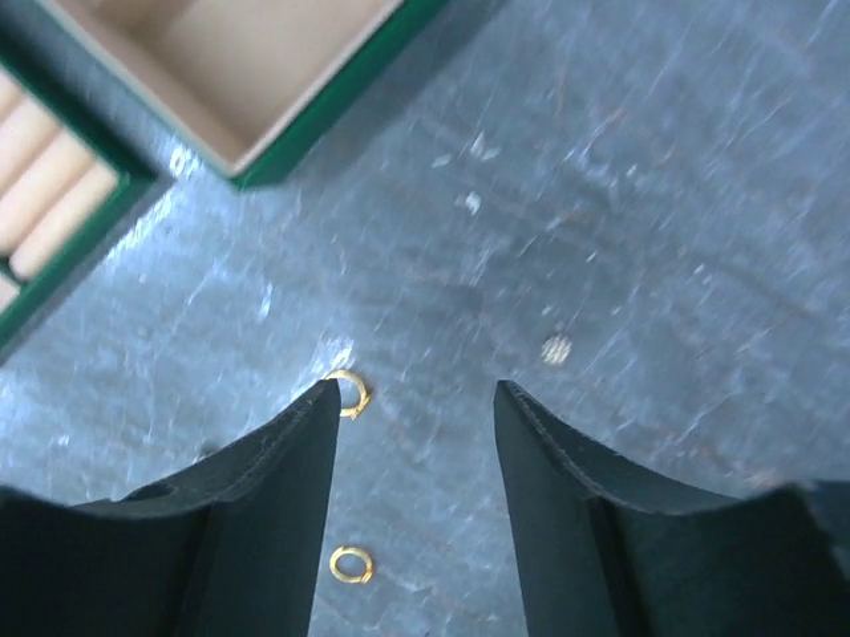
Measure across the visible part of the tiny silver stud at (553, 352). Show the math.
Real size: about 1.6 cm
Endpoints: (547, 362), (564, 335)
Size in the image = sqrt((564 - 547)^2 + (362 - 335)^2) = 32 px
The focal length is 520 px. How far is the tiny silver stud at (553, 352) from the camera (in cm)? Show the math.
Distance from the camera = focal length * real size / size in the image = 520 * 1.6 / 32 = 26.0 cm
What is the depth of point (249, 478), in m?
0.080
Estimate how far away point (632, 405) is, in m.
0.272
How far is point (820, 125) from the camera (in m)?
0.237
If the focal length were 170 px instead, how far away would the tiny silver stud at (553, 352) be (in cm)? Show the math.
Distance from the camera = focal length * real size / size in the image = 170 * 1.6 / 32 = 8.5 cm
